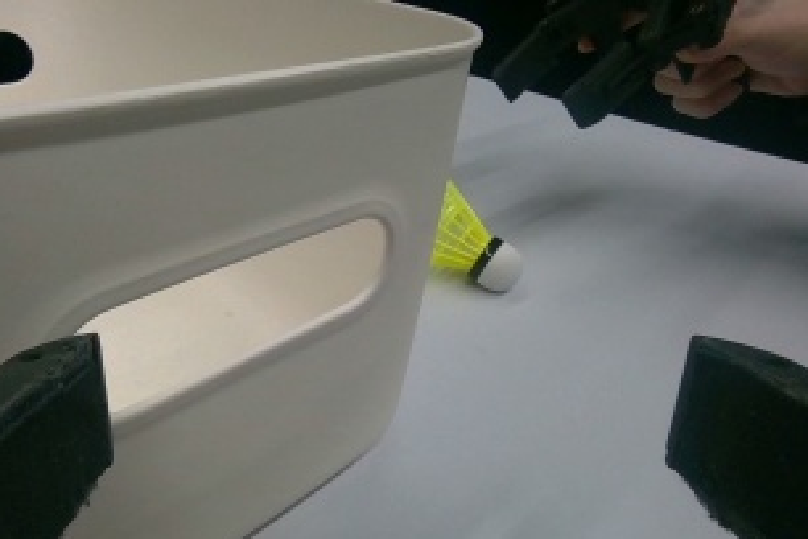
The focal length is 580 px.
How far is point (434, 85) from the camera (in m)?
0.148
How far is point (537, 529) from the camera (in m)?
0.202
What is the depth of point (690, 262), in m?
0.364
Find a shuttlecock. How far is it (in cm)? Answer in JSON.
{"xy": [473, 244], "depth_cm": 31.5}
